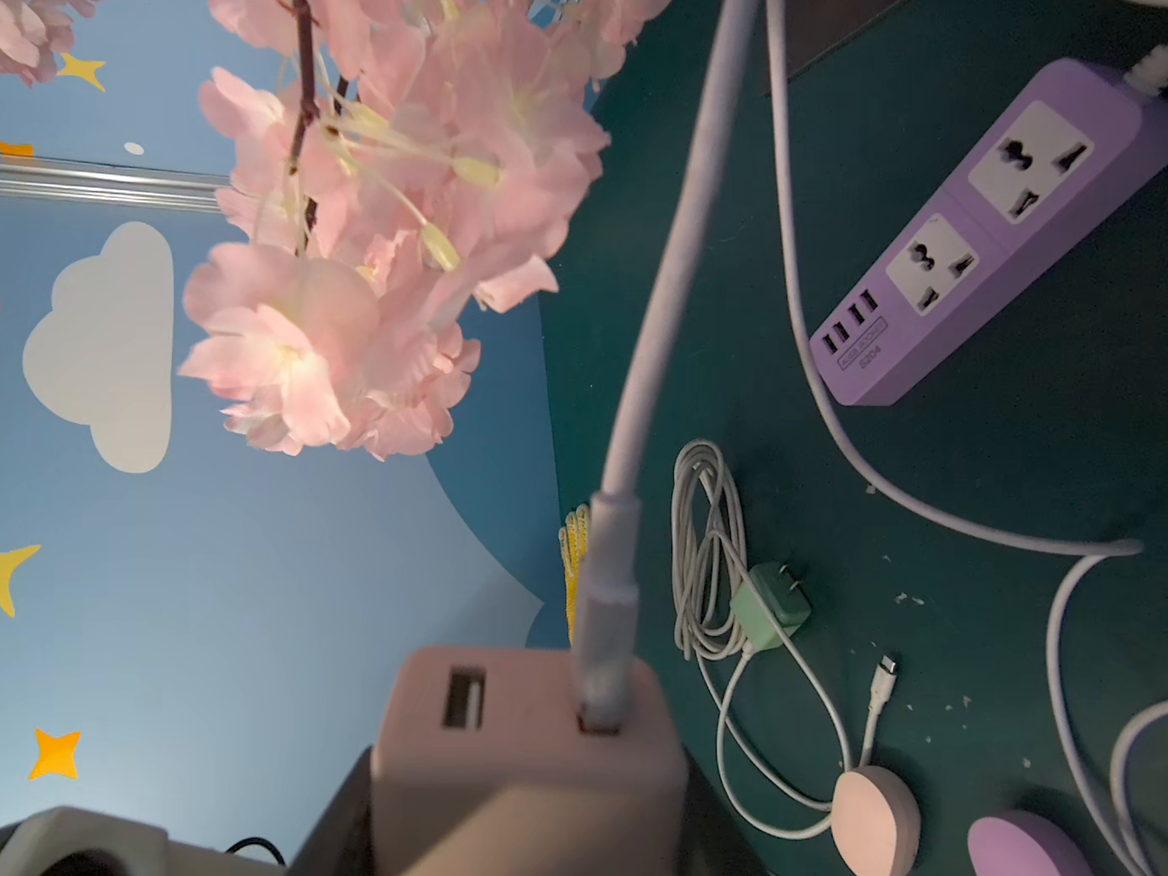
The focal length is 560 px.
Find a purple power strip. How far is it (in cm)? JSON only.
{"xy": [1084, 138], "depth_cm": 21.8}
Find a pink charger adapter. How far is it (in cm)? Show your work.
Pixel: (524, 816)
Edge pixels: (371, 822), (680, 822)
Size in pixels = 680 - 371 = 309 px
Physical size ≈ 3.9 cm
Distance = focal length * physical size / size in pixels = 560 * 3.9 / 309 = 7.1 cm
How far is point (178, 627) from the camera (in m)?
0.70
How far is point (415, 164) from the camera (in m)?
0.12
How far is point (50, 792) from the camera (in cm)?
64.2
